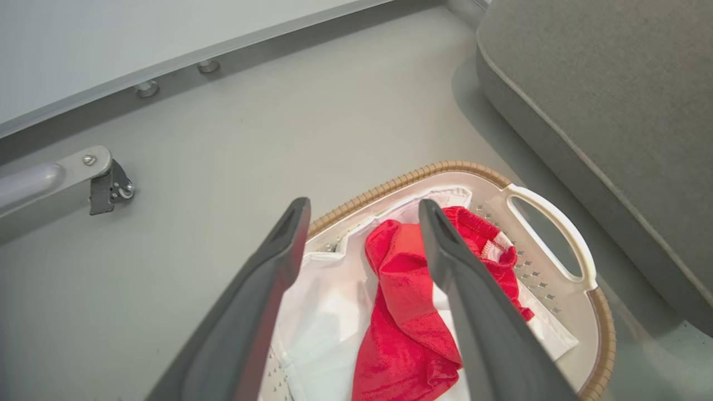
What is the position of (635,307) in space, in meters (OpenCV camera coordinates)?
(0.412, 0.173, 0.375)

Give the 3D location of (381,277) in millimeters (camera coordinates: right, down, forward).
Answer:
(20, 71, 222)

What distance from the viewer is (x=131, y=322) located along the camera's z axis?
32.8cm

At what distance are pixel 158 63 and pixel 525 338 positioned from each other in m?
0.53

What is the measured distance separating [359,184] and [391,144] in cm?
9.4

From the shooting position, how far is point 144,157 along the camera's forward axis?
41.9 cm

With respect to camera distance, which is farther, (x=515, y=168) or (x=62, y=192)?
(x=515, y=168)

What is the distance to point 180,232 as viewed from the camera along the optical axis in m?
0.38

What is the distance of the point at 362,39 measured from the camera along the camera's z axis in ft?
1.83

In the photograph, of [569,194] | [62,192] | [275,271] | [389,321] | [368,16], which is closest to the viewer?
[275,271]

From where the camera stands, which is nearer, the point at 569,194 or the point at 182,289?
the point at 182,289

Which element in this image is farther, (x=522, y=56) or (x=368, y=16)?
(x=368, y=16)

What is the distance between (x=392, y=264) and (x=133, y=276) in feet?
1.17

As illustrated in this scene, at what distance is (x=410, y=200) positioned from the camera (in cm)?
28.4

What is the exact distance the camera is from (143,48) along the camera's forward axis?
1.209ft

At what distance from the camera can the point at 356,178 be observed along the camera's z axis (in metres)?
0.43

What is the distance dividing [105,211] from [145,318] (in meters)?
0.15

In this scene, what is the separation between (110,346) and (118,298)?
0.06 meters

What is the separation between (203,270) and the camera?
14.14 inches

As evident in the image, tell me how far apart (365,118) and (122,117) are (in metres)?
0.42

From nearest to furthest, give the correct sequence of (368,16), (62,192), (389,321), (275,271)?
(275,271), (389,321), (62,192), (368,16)

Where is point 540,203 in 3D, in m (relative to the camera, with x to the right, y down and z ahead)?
(0.167, 0.011, 0.244)

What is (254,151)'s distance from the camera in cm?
43.6
